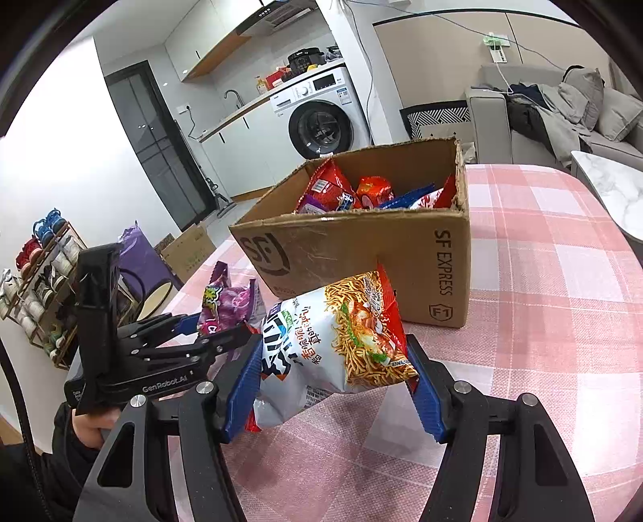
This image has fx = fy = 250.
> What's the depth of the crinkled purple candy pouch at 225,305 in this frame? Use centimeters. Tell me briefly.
Estimated at 21.3 cm.
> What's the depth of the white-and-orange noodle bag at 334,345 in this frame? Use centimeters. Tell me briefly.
Estimated at 10.1 cm.
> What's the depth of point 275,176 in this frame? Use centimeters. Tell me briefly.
Estimated at 239.6 cm.
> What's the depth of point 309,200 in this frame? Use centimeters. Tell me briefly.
Estimated at 27.4 cm.
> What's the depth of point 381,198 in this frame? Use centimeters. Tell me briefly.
Estimated at 25.8 cm.
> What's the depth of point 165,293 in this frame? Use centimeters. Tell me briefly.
Estimated at 95.3 cm.
